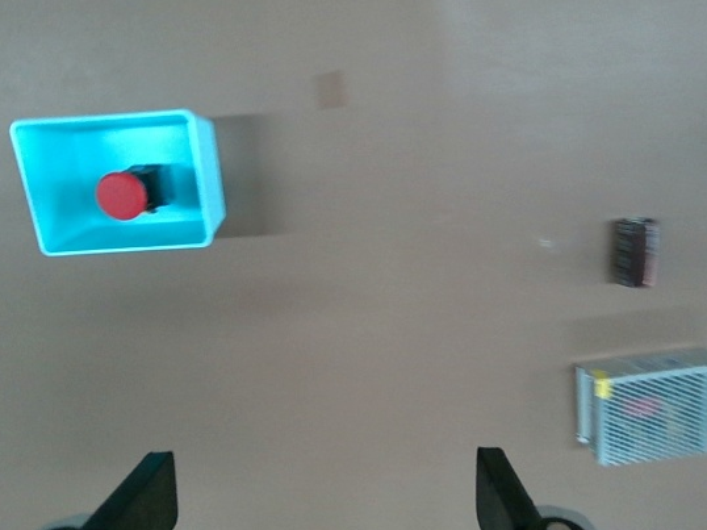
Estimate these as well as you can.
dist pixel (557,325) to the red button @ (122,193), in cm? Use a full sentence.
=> The straight-line distance between pixel (557,325) and the red button @ (122,193) is 41.6 cm.
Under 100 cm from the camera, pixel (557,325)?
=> yes
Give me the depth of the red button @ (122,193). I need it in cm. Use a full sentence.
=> The red button @ (122,193) appears at a camera distance of 40.1 cm.
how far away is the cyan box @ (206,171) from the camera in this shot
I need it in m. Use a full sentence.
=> The distance from the camera to the cyan box @ (206,171) is 0.422 m.
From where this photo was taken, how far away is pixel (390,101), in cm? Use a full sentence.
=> The camera is separated from pixel (390,101) by 44.8 cm.
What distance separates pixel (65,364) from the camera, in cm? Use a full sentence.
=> The distance from the camera to pixel (65,364) is 53.2 cm.
